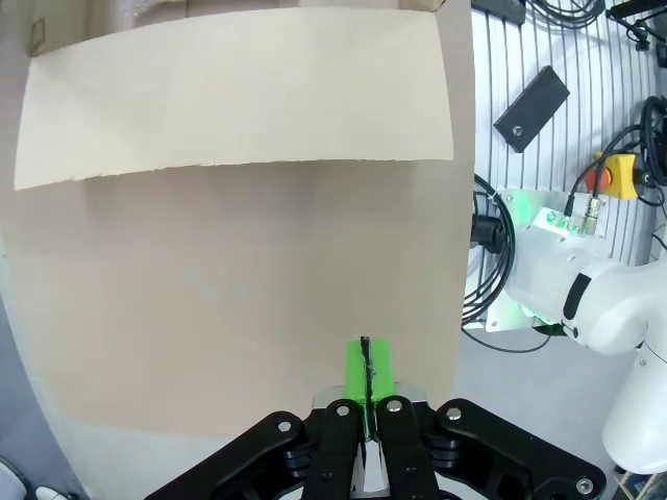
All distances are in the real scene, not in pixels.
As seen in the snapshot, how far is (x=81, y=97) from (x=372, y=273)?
33.0 centimetres

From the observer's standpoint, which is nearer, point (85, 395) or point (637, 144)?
point (85, 395)

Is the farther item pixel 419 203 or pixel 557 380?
pixel 557 380

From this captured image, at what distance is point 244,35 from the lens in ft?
0.702

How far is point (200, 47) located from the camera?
0.700 feet

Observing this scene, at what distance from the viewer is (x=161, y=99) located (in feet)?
0.705

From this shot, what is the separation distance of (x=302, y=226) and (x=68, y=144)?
0.237 meters

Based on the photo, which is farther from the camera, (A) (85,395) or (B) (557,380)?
(B) (557,380)

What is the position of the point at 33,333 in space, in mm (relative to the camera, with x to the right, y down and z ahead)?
(-355, 92, 356)

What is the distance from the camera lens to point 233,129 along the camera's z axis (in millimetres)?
219

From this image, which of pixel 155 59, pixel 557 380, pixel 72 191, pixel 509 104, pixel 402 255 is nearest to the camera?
pixel 155 59

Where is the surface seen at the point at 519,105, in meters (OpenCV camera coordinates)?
(0.322, -0.254, 0.541)

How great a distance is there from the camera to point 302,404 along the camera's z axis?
1.478 feet

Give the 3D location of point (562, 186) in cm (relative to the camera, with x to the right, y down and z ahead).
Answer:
(43.5, -13.1, 59.8)

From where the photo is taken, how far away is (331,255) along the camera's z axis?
1.314 ft

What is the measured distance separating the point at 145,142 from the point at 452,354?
0.435 metres

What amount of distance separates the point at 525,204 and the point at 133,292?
23.37 inches

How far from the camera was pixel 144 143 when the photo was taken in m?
0.215

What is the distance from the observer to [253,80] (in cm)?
21.8

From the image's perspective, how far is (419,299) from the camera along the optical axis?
1.440 ft

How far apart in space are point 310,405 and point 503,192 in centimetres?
45.2

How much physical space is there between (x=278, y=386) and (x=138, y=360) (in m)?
0.171

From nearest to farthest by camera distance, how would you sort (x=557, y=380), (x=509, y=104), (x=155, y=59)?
(x=155, y=59) → (x=509, y=104) → (x=557, y=380)
